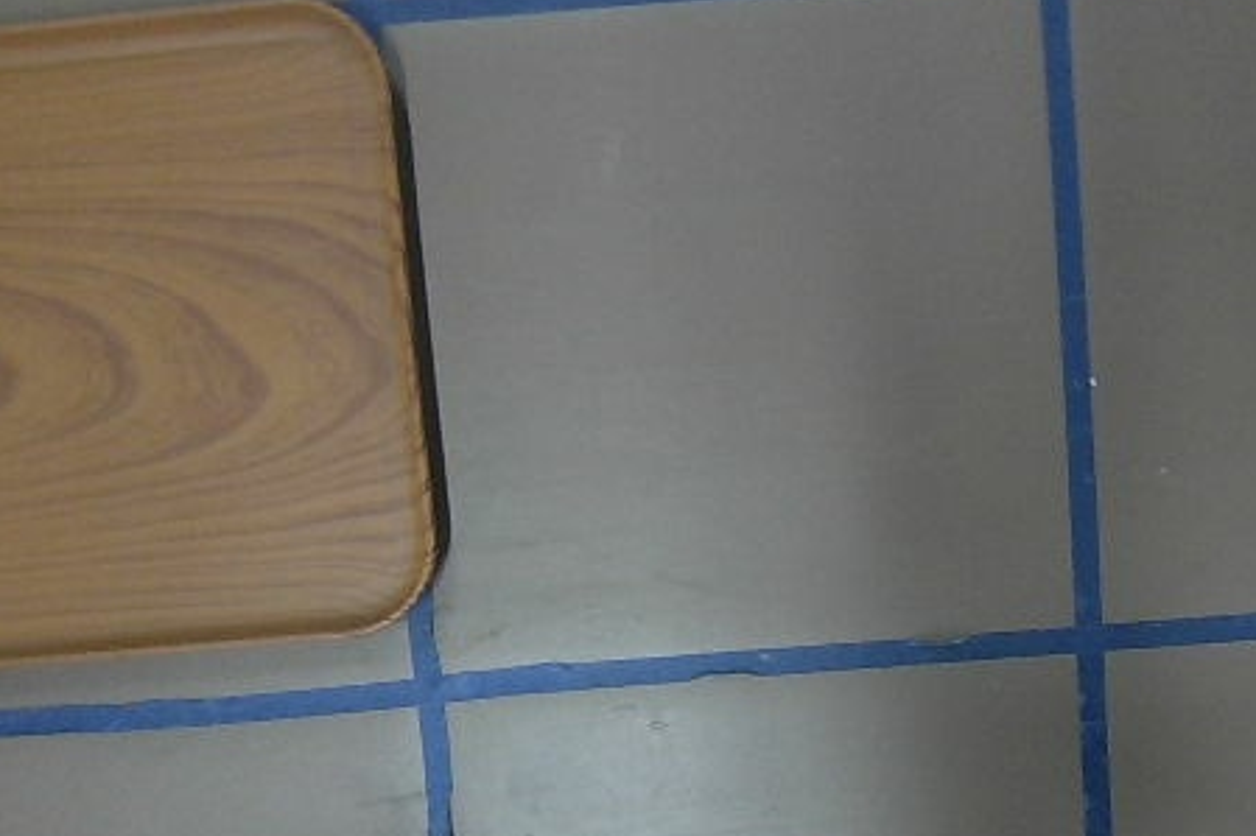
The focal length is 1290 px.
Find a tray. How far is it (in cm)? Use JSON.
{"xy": [160, 420], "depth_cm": 46.3}
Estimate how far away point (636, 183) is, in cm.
45.9
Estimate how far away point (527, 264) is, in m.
0.461
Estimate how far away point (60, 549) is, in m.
0.467
